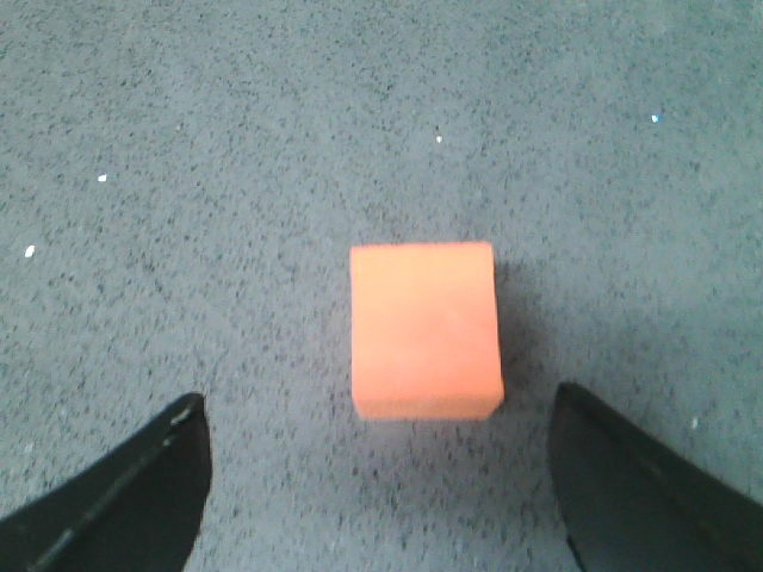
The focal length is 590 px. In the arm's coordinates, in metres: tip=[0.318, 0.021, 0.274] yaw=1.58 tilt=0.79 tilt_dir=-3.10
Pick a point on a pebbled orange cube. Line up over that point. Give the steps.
Pebbled orange cube: pixel (425, 312)
Going straight down, the gripper lands at: (406, 493)
Error right in the picture ~ 0.011 m
Error up in the picture ~ 0.062 m
Picture right, in the arm's axes = (cos(yaw), sin(yaw)) = (cos(1.58), sin(1.58)) = (-0.009, 1.000)
Picture up, in the arm's axes = (-sin(yaw), cos(yaw)) = (-1.000, -0.009)
Move = error right * picture right + error up * picture up = 0.011 * (-0.009, 1.000) + 0.062 * (-1.000, -0.009) = (-0.062, 0.010) m
New position = tip + move = (0.318, 0.021) + (-0.062, 0.010) = (0.256, 0.031) m
Distance to move = sqrt((-0.062)**2 + 0.010**2) = 0.063 m
Already lined up (within 0.02 m)? 0.063 >= 0.02, so no
